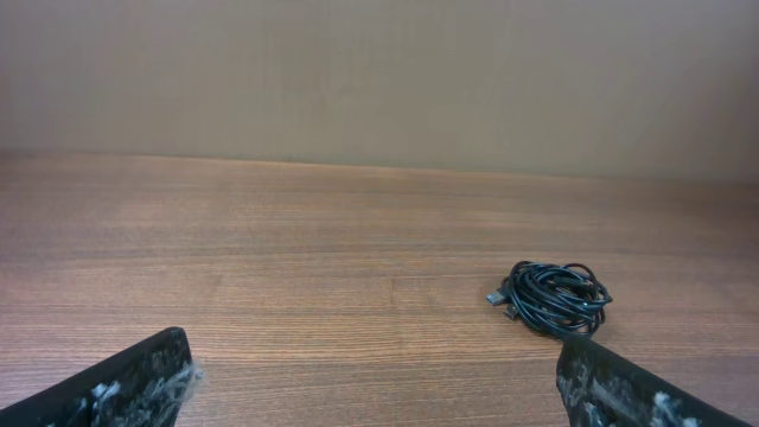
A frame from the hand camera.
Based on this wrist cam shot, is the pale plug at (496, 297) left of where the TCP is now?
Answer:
no
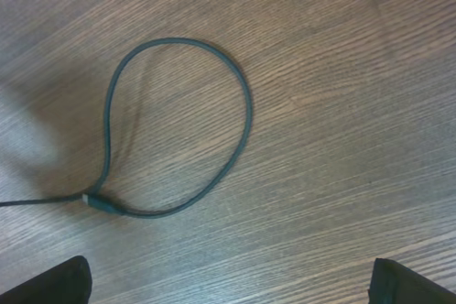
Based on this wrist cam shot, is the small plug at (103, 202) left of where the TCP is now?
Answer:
yes
